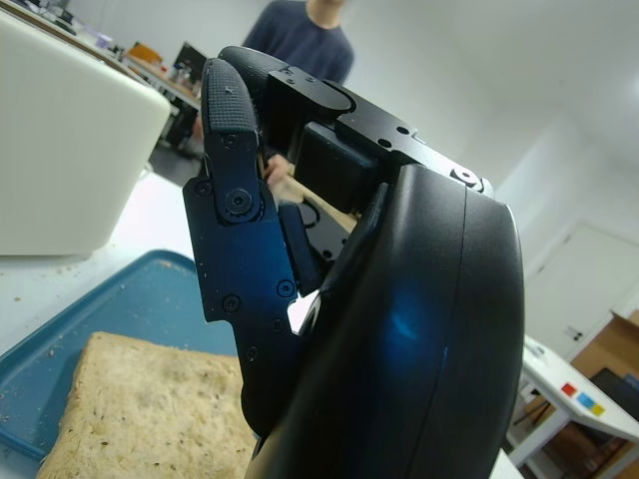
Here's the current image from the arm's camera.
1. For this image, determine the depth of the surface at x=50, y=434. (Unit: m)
0.157 m
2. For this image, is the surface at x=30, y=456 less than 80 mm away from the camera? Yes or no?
no
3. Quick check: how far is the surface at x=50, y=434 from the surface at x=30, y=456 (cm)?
1.5 cm
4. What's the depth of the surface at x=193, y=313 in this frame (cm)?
32.4 cm
